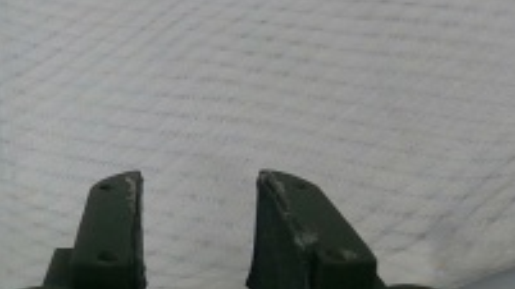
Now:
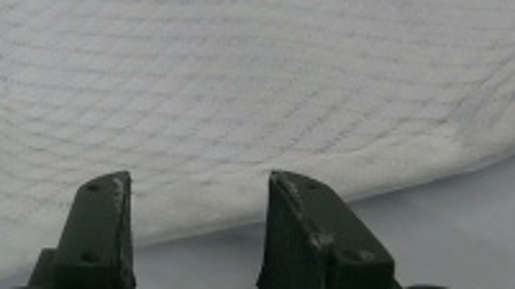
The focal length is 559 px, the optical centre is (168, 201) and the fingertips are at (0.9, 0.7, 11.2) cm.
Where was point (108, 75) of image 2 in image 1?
[109, 165]
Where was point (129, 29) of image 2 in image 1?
[131, 120]
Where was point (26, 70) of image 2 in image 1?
[33, 155]
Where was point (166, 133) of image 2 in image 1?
[161, 230]
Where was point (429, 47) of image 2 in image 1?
[415, 156]
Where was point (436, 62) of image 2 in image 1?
[421, 172]
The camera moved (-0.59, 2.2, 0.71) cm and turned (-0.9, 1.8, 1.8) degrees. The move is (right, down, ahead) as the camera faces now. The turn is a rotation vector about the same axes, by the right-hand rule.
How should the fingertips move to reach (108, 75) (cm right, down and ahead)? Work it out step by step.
Same point in image 1: (109, 165)
Lens distortion: small
Without the rotation = (109, 165) rotated by (0.9, -1.8, -1.8) degrees = (90, 158)
Parallax in y = 158 - 75 = 83 px
Pixels from centre = 158 - 201 = -43 px
Depth = (focal length · move down - pixels from centre · move ahead) / parallax = (559 · 2.2 - (-43) · 0.71) / 83 = (1229.8 - (-30.53)) / 83 = 1260.33 / 83 = 15.2 cm
Right of the camera = (x - centre x) · depth / focal length = (108 - 168) · 15.2 / 559 = -1.6 cm
Down from the camera = (y - centre y) · depth / focal length = (75 - 201) · 15.2 / 559 = -3.4 cm
Offset = (right, down, depth) - fingertips = (-1.6, -3.4, 15.2) - (0.9, 0.7, 11.2) = (-2.5, -4.1, 4.0) cm
If I closed now, would that point be between the fingertips? no
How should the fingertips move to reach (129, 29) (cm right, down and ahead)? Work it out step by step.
Same point in image 1: (131, 120)
Lens distortion: small
Without the rotation = (131, 120) rotated by (0.9, -1.8, -1.8) degrees = (111, 112)
Parallax in y = 112 - 29 = 83 px
Pixels from centre = 112 - 201 = -89 px
Depth = (focal length · move down - pixels from centre · move ahead) / parallax = (559 · 2.2 - (-89) · 0.71) / 83 = (1229.8 - (-63.19)) / 83 = 1292.99 / 83 = 15.6 cm
Right of the camera = (x - centre x) · depth / focal length = (129 - 168) · 15.6 / 559 = -1.1 cm
Down from the camera = (y - centre y) · depth / focal length = (29 - 201) · 15.6 / 559 = -4.8 cm
Offset = (right, down, depth) - fingertips = (-1.1, -4.8, 15.6) - (0.9, 0.7, 11.2) = (-2.0, -5.5, 4.4) cm
If I closed now, would that point be between the fingertips? no
